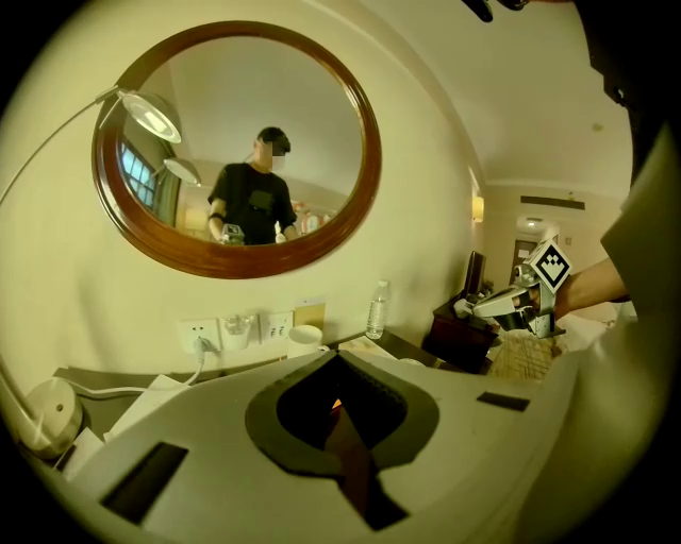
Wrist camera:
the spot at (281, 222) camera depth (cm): 35.7
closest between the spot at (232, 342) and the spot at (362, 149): spot at (232, 342)
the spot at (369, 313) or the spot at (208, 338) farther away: spot at (369, 313)
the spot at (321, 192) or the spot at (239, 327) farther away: spot at (321, 192)
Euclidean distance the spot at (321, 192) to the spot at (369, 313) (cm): 47.4
